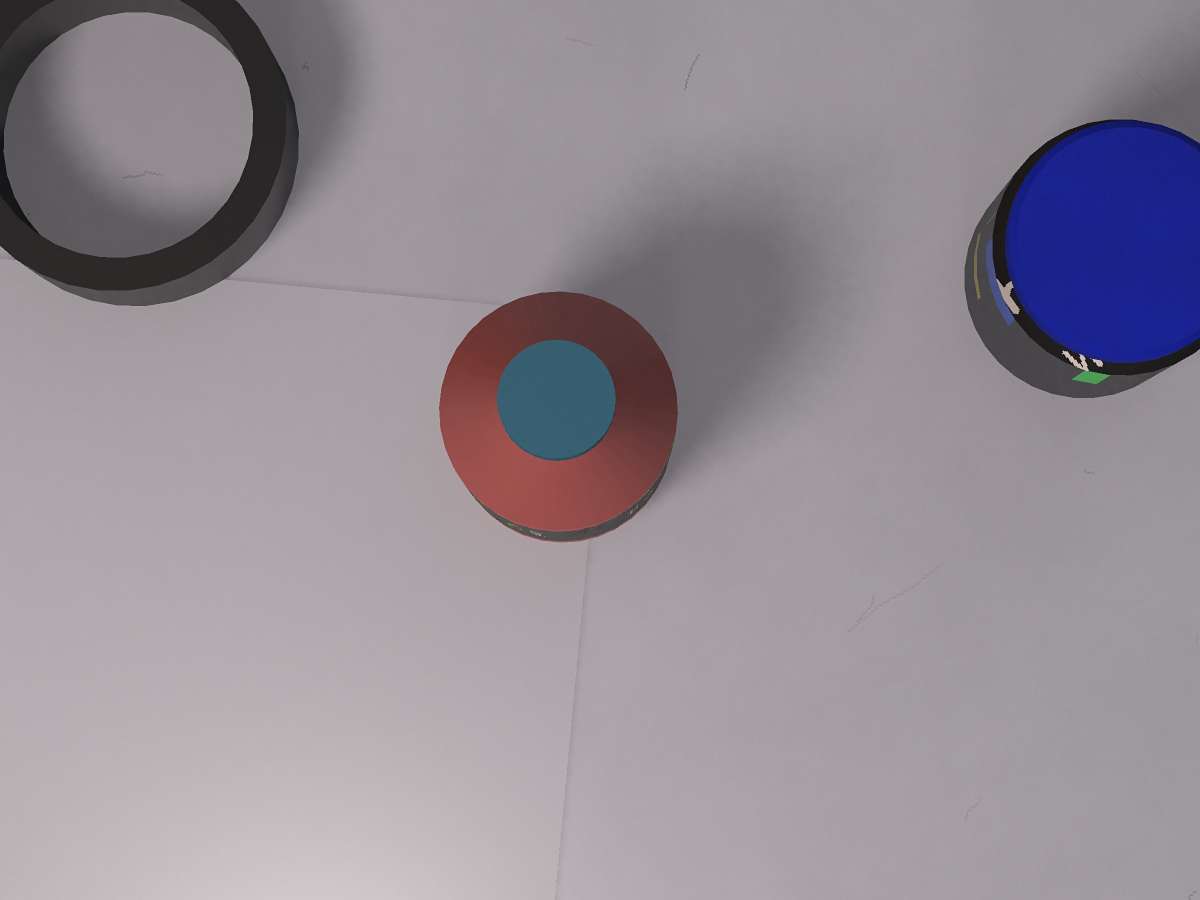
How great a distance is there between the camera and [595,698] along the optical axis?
123.0 centimetres

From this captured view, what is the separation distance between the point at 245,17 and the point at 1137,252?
0.258 metres

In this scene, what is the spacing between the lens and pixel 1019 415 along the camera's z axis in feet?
4.048

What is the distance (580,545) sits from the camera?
1231mm

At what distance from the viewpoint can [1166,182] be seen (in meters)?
1.120

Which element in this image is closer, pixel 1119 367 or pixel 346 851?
pixel 1119 367

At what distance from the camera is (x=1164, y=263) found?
111.9 centimetres

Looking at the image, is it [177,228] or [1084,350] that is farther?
[177,228]

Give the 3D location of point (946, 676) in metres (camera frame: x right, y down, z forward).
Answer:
(0.099, 0.065, 1.230)

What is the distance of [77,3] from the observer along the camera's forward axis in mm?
1209

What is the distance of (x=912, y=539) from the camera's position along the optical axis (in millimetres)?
1232

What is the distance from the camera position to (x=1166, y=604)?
1.231 metres

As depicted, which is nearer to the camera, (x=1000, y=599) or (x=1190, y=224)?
(x=1190, y=224)

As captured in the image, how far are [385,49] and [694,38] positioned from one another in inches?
3.51

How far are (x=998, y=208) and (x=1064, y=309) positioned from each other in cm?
3.8

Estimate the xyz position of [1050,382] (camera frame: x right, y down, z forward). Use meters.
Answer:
(0.126, -0.019, 1.200)

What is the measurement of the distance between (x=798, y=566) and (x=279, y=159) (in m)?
0.190
